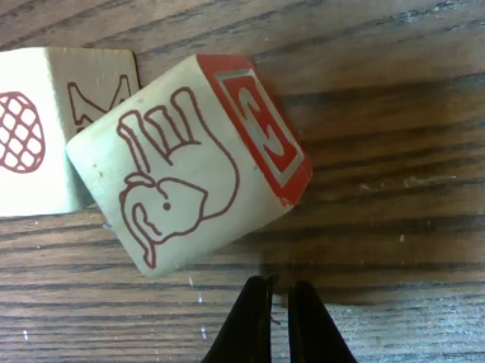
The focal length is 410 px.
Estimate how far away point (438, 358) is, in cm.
9.8
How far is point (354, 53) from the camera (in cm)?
8.8
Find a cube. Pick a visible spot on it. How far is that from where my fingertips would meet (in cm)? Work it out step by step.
Where the fingertips would meet: at (289, 300), depth ≈ 9.5 cm
Cube: at (191, 161), depth ≈ 6.7 cm
Forward = object depth - fingertip depth = 6.7 - 9.5 = -2.8 cm
Right of the fingertips ≈ -1.6 cm
Down from the fingertips ≈ -3.3 cm
Straight-line distance = sqrt(forward^2 + right^2 + down^2) = sqrt((-2.8)^2 + (-1.6)^2 + (-3.3)^2) = 4.6 cm
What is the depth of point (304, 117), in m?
0.093
